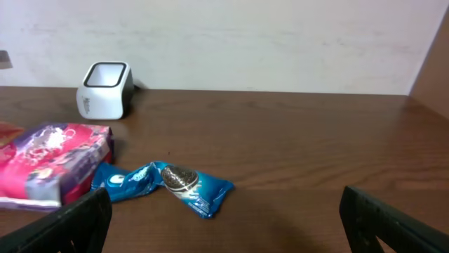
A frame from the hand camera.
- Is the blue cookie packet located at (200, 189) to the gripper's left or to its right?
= left
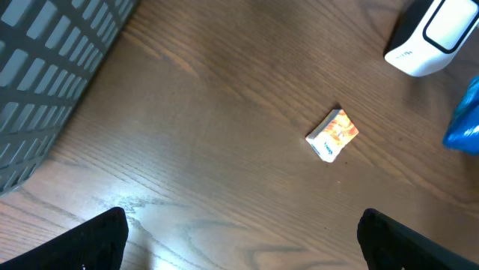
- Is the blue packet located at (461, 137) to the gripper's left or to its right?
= right
